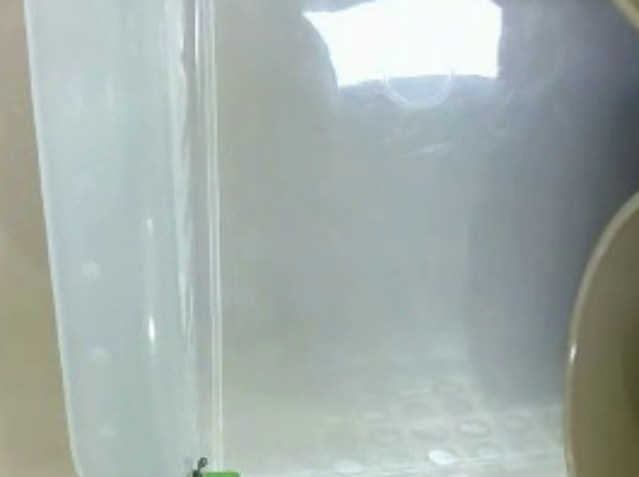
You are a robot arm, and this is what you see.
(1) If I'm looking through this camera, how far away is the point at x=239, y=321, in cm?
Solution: 19.2
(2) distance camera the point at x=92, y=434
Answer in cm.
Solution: 9.5
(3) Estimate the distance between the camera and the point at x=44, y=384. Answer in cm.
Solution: 19.1
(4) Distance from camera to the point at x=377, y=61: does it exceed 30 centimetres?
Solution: no
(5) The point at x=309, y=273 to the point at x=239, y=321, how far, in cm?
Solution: 1.9
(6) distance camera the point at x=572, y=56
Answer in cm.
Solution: 18.0
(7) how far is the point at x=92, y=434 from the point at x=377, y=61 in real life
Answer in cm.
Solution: 10.6
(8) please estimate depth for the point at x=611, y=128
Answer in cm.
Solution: 18.7
